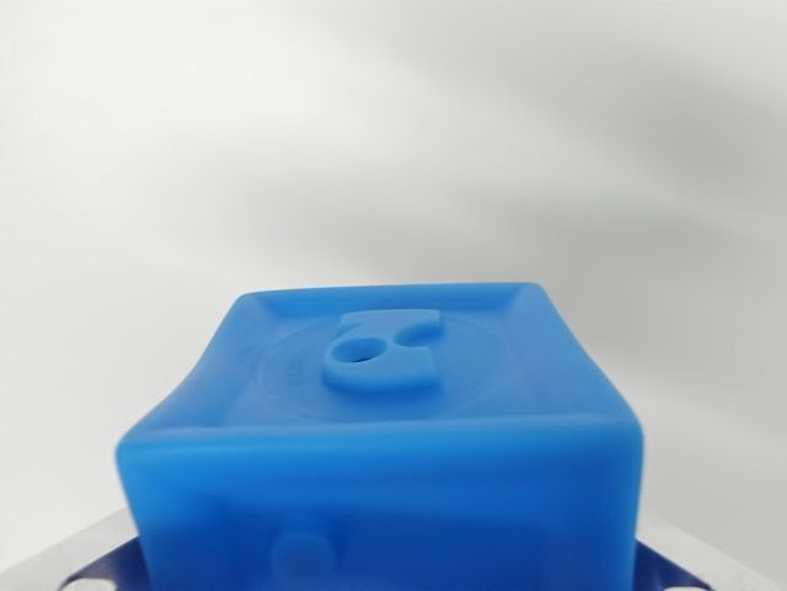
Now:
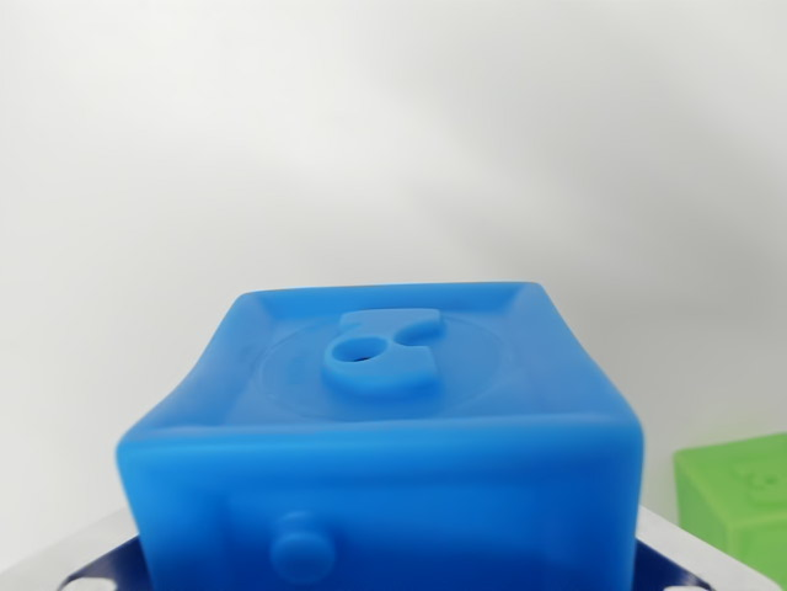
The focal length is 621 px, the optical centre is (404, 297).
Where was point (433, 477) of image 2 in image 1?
moved
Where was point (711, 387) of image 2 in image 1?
out of view
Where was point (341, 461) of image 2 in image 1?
moved
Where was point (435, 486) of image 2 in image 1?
moved
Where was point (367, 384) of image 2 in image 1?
moved
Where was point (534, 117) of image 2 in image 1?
out of view
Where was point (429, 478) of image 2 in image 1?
moved
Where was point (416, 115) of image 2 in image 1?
out of view
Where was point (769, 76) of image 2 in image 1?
out of view
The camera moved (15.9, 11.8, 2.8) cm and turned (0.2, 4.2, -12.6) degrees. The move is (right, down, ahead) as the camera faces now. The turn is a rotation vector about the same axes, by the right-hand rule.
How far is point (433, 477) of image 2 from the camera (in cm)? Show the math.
Match in image 1: it moved, so can't triangulate
Depth ~ 7.0 cm
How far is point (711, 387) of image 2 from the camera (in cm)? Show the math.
Match in image 1: out of view, so can't triangulate
Depth ~ 27.7 cm
